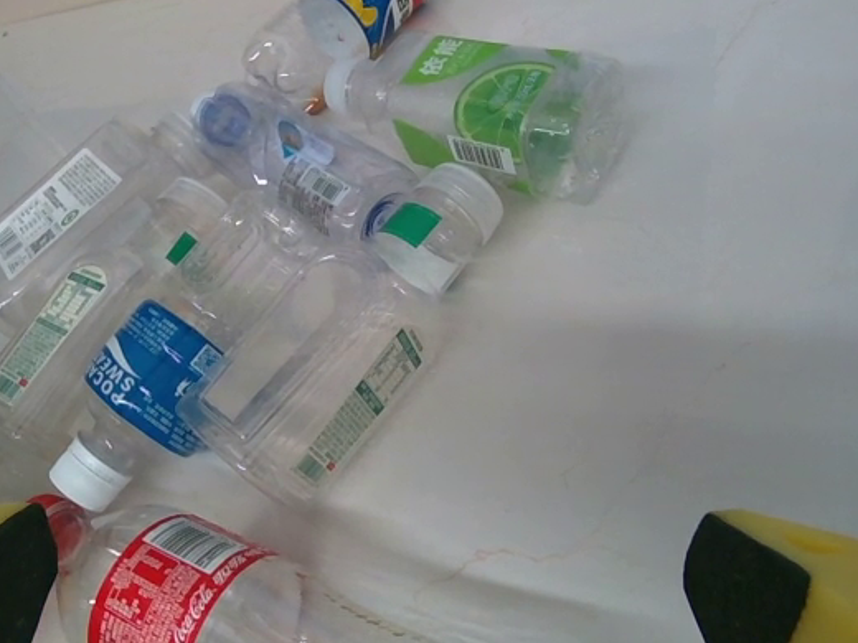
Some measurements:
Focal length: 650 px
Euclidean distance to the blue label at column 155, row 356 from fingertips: 7.9 inches
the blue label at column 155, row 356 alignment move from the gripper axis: left 3.5 inches, down 2.8 inches
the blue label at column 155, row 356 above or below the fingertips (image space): above
